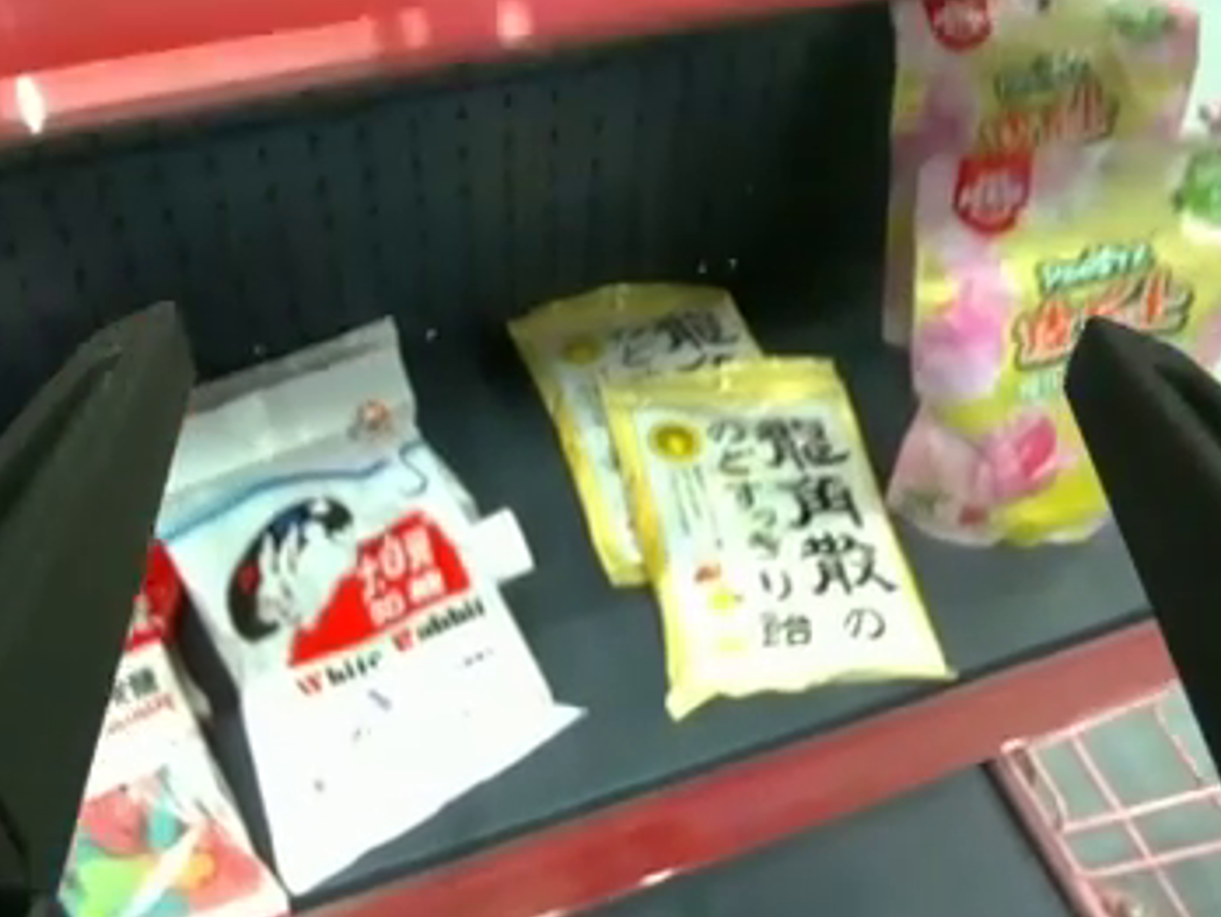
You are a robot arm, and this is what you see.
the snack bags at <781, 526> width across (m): 0.13
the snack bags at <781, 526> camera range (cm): 55
